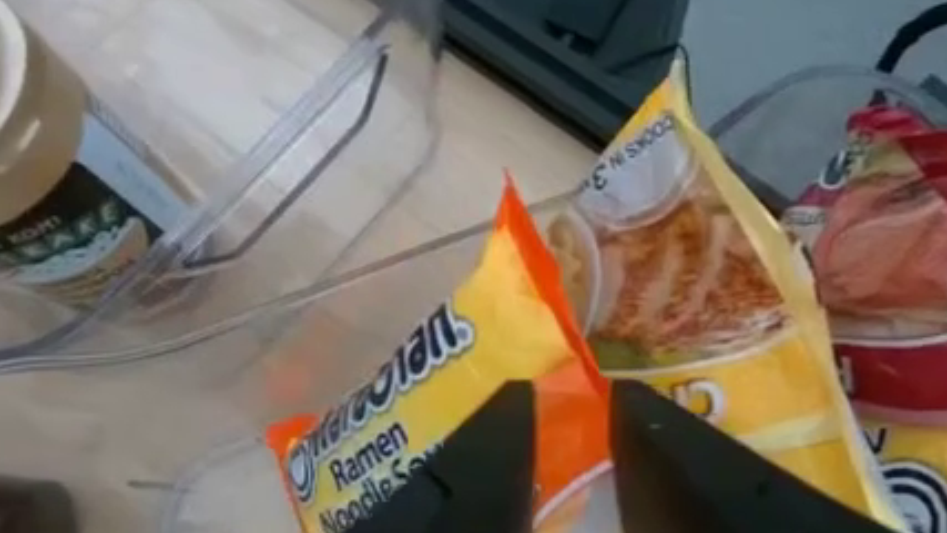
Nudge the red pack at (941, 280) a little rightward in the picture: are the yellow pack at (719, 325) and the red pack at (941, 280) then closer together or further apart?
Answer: Further apart
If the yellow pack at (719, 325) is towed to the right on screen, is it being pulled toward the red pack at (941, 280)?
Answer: Yes
